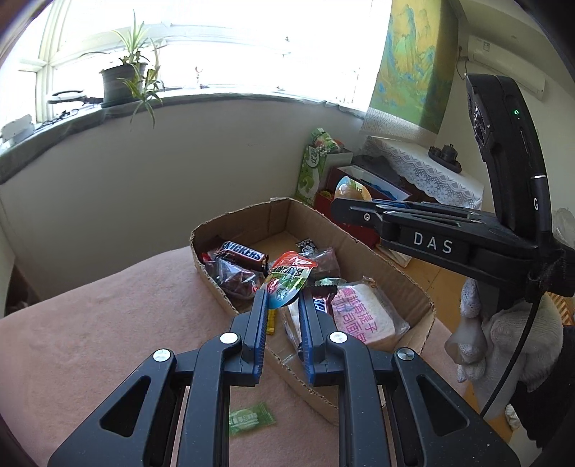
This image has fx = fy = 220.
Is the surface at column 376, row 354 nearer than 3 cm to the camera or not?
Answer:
nope
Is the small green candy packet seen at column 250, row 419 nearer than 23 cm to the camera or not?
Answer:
yep
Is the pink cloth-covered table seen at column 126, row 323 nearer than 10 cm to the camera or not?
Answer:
nope
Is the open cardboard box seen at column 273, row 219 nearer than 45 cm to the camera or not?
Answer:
yep
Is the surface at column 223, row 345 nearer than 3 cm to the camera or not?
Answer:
nope
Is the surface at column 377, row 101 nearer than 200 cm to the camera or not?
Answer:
yep
